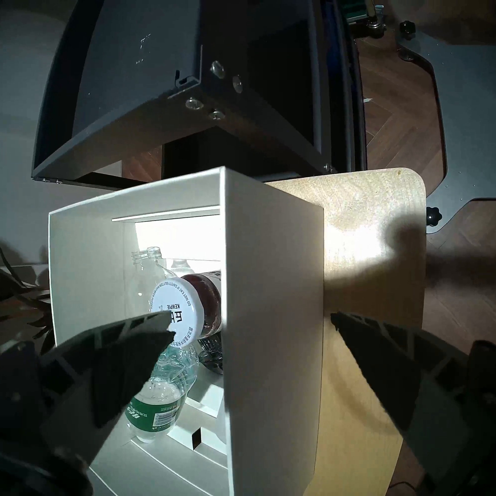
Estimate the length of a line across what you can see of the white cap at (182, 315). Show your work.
Physical size ≈ 5.4 cm
Endpoints: (161, 281), (196, 338)
Apparent size = √((196 - 161)² + (338 - 281)²) = 67 px
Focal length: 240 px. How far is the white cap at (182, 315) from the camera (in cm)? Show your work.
Distance = focal length · physical size / apparent size = 240 · 5.4 / 67 = 19.3 cm
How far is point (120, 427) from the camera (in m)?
0.25
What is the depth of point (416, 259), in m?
0.18
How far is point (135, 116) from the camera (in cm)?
16.7
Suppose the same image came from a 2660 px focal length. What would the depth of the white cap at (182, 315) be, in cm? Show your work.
Distance = focal length · physical size / apparent size = 2660 · 5.4 / 67 = 214.4 cm
